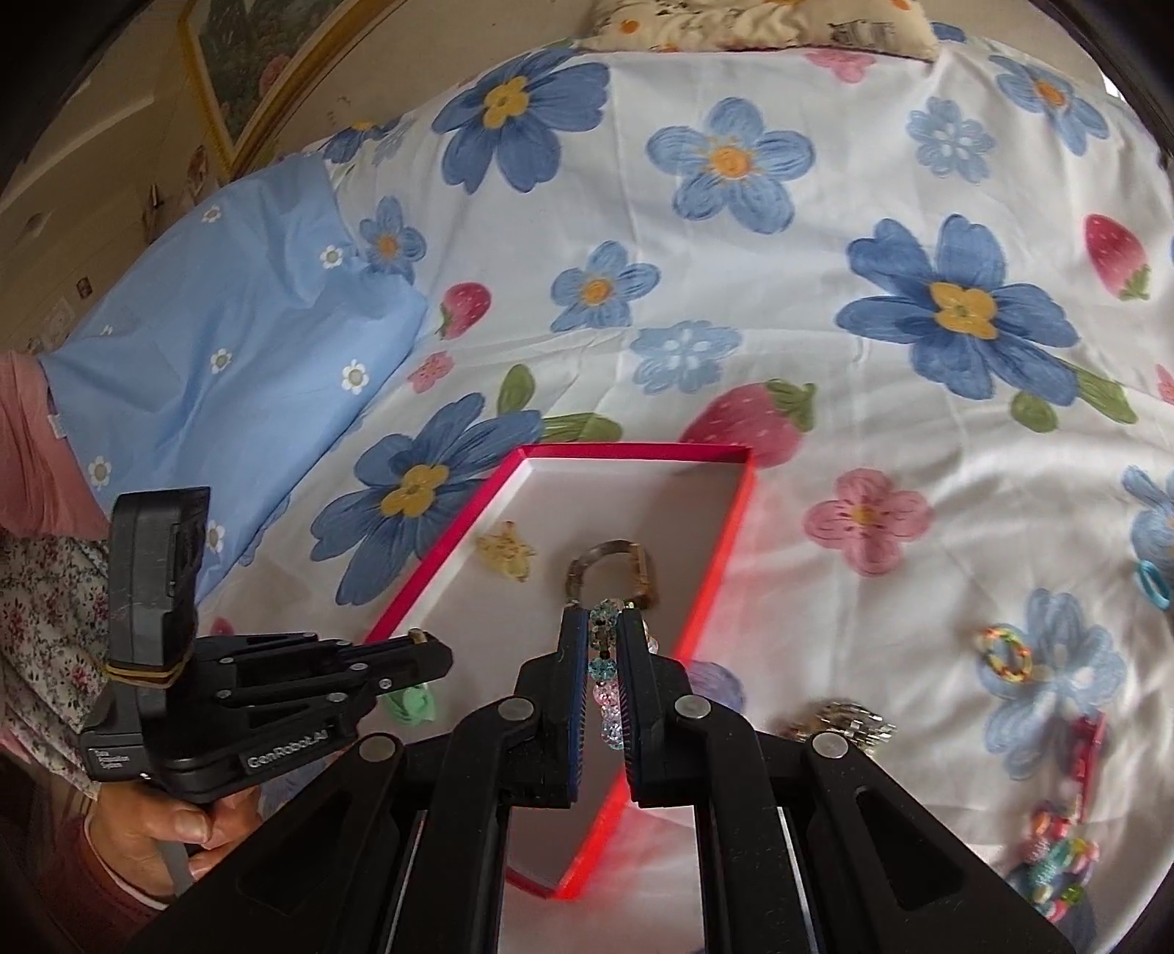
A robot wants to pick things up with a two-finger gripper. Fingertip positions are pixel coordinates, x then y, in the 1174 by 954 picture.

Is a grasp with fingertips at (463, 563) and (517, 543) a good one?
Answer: No

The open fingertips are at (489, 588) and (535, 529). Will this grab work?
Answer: Yes

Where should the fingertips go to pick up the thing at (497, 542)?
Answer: [[480, 578], [538, 535]]

